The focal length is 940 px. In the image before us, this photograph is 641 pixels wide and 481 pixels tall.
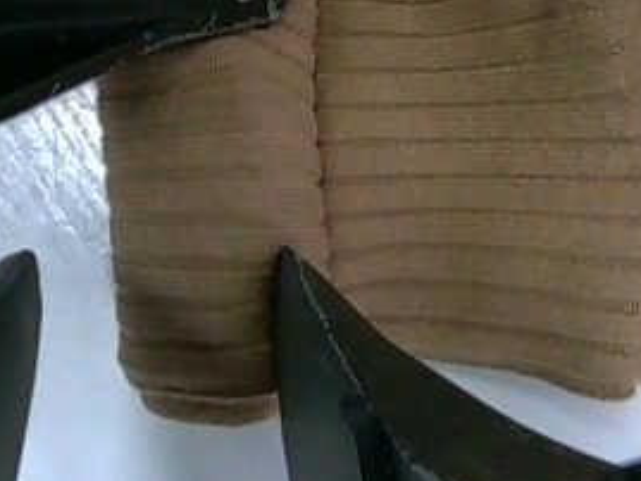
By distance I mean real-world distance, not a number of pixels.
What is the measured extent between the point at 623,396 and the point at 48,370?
102 millimetres

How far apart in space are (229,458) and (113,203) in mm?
55

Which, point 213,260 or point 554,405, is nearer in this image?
point 213,260

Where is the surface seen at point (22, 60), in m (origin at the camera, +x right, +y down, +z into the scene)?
(-0.034, -0.021, 0.103)

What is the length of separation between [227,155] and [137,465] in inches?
2.68

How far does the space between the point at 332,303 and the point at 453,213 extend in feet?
0.148

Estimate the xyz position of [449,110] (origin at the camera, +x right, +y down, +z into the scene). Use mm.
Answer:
(21, -22, 158)

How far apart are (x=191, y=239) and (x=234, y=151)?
0.016m

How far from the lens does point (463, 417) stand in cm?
8.8

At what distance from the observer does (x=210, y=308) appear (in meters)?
0.152

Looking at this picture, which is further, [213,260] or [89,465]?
[89,465]

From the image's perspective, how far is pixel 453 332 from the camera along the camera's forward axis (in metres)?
0.165

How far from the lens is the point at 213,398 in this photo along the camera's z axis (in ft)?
0.515

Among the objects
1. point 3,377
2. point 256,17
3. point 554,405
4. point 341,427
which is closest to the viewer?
point 341,427

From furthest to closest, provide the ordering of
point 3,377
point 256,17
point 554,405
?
1. point 554,405
2. point 256,17
3. point 3,377

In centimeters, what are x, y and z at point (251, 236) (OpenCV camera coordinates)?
(-1.1, -0.1, 15.0)

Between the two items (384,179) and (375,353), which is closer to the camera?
(375,353)

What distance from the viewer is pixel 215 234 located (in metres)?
0.149

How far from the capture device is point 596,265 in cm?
15.7

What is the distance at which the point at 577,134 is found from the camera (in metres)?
0.153

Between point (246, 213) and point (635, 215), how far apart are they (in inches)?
2.39

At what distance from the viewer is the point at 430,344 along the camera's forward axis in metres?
0.167

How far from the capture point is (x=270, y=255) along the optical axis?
0.498 ft
